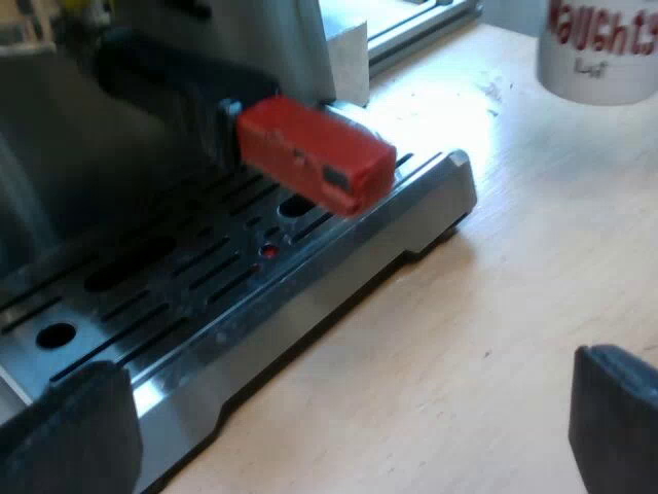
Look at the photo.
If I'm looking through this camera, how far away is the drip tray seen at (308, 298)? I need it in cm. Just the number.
33.9

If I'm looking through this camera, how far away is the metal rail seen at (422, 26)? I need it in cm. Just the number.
65.1

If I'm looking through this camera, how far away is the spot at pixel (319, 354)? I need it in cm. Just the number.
36.3

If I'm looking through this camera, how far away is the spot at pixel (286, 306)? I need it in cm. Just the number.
32.8

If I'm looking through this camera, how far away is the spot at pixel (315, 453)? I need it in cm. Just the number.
31.5

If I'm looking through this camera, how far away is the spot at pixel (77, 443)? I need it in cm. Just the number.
9.8

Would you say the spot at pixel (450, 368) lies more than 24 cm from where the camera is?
Yes

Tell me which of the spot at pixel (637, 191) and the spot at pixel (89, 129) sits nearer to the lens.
spot at pixel (89, 129)

